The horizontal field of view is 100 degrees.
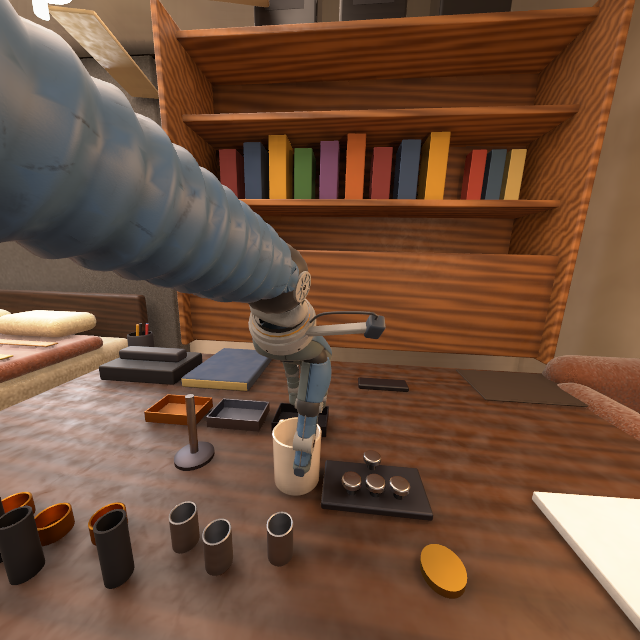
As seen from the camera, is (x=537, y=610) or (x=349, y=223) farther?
(x=349, y=223)

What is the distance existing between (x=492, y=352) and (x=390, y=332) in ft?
1.590

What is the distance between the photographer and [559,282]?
113.3 cm

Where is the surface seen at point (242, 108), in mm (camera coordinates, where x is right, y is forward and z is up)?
(-432, 1482, 1178)

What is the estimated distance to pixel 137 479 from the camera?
0.492 m

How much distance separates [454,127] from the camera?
4.006 ft

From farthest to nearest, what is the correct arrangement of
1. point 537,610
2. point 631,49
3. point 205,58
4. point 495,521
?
1. point 631,49
2. point 205,58
3. point 495,521
4. point 537,610

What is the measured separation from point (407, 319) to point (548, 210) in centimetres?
80.3

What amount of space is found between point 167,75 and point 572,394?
1932 millimetres

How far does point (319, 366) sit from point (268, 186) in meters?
1.387

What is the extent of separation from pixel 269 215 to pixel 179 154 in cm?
152.8

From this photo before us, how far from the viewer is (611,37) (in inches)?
37.44

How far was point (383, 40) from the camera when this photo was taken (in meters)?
1.145

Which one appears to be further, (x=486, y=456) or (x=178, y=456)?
(x=486, y=456)

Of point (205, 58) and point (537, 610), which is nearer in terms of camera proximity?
point (537, 610)

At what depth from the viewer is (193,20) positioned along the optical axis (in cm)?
172.0

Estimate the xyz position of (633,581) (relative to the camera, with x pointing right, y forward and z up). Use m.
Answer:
(0.395, 0.335, -0.329)

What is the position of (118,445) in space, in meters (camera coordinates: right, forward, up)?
(-0.438, 0.579, -0.273)

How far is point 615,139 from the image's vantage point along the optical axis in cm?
150.9

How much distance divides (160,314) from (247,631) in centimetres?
242.1

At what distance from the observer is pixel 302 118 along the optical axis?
1180 mm

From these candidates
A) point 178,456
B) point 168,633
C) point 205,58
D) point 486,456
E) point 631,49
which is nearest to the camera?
point 168,633

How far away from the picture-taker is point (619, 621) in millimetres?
311
